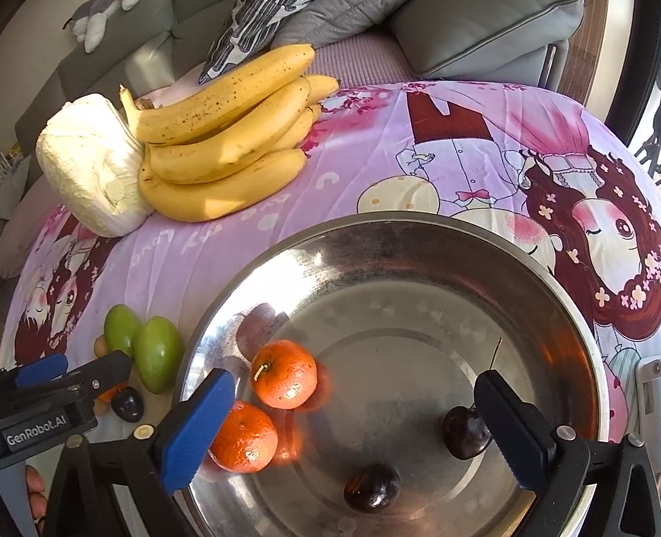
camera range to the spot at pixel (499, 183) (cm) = 19
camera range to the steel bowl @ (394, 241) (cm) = 17
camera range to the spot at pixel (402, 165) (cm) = 23
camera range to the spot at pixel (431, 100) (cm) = 28
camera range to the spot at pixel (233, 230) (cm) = 23
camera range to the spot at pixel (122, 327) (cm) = 18
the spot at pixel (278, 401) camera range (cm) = 13
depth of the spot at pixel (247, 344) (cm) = 17
